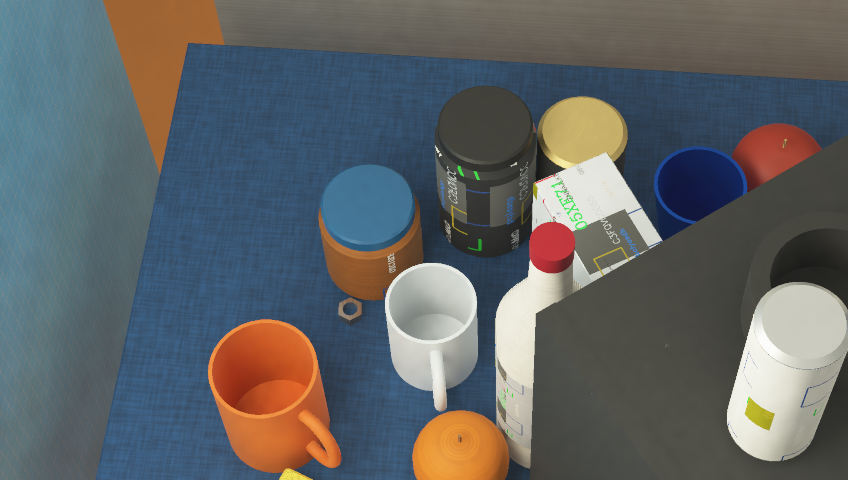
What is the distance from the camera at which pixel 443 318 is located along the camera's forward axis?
1.423 meters

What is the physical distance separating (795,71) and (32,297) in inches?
31.87

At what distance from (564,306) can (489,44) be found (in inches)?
28.45

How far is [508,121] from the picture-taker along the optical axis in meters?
1.345

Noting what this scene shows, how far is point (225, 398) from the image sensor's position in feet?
4.441

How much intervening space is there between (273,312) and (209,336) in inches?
2.27

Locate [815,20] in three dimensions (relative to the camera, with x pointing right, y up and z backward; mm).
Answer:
(385, 216, -1661)

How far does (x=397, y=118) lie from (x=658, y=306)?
1.703 ft

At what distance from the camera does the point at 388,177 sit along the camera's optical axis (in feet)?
4.549

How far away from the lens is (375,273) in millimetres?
1392

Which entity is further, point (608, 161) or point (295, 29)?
point (295, 29)

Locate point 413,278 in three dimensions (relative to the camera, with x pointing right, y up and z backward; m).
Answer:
(-0.008, -0.031, -1.366)

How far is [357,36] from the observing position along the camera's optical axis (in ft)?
5.775

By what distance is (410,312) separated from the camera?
1.410 metres

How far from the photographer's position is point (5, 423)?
1.366 metres

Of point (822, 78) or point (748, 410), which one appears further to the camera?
point (822, 78)

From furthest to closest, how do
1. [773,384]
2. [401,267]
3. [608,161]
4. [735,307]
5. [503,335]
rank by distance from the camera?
[401,267] > [608,161] > [503,335] > [735,307] > [773,384]

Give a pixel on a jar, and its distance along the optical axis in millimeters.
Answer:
(369,229), 1362 millimeters
